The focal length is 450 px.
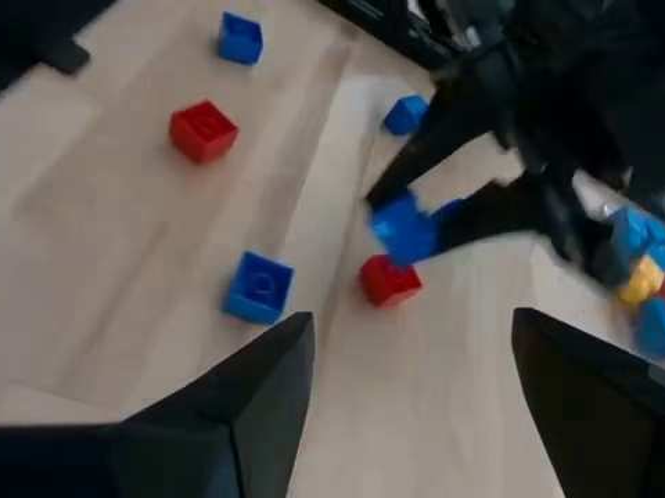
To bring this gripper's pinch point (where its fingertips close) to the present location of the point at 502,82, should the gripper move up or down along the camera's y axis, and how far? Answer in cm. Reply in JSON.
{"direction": "up", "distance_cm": 9.1}

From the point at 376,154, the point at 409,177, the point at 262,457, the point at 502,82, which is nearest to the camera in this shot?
the point at 262,457

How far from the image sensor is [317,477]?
24.1cm

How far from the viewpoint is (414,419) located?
11.19 inches

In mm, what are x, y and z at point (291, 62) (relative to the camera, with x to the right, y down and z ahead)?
(-38, -175, 426)

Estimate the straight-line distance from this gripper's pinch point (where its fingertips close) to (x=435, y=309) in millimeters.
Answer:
243

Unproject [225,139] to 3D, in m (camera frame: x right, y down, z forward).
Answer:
(-0.072, -0.074, 0.310)

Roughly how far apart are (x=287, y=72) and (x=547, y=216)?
29.1 cm

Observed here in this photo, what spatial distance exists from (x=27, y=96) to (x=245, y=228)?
0.153 m

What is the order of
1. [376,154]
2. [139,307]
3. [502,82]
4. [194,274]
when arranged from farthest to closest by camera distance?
[376,154], [194,274], [139,307], [502,82]

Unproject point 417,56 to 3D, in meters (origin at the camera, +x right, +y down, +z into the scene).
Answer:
(0.103, -0.231, 0.532)

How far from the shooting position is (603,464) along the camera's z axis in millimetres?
64

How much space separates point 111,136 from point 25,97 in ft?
0.167

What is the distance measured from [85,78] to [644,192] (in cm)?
33.6

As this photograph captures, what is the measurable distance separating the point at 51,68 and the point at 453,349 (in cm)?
33.5

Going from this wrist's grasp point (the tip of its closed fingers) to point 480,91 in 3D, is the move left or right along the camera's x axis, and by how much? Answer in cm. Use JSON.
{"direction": "right", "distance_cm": 4.5}

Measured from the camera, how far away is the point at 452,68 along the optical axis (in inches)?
7.90

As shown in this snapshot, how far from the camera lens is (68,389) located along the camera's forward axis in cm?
21.5

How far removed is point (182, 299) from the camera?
26.1 cm

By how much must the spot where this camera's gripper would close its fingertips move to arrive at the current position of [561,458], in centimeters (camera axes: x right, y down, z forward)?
(2.2, 1.8, -3.2)

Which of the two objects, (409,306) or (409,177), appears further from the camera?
(409,306)

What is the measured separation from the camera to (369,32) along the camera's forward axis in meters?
0.524

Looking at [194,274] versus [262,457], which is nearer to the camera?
[262,457]

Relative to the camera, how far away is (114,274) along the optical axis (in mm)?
252

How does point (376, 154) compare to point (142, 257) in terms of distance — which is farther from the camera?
point (376, 154)

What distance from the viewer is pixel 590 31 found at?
0.184 m

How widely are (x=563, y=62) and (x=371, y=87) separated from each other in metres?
0.298
